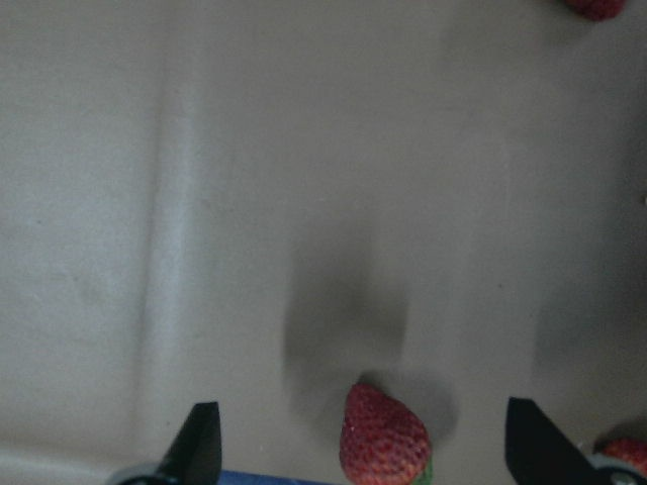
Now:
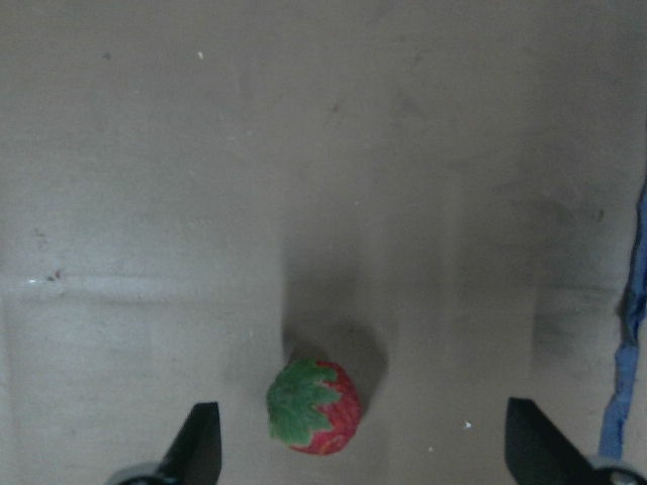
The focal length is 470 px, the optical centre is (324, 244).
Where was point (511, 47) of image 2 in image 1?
out of view
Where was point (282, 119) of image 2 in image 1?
out of view
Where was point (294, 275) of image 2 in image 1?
out of view
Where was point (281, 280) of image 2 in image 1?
out of view
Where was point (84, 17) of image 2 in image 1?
out of view
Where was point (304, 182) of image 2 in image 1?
out of view
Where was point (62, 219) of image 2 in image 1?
out of view
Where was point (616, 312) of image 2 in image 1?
out of view
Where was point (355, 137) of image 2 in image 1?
out of view
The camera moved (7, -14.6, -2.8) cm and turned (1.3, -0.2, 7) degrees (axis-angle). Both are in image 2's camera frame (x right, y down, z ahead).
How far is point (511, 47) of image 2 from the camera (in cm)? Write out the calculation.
Match in image 1: out of view, so can't triangulate
Depth ≈ 15.5 cm
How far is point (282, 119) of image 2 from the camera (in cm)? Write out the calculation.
Match in image 1: out of view, so can't triangulate
Depth ≈ 15.8 cm
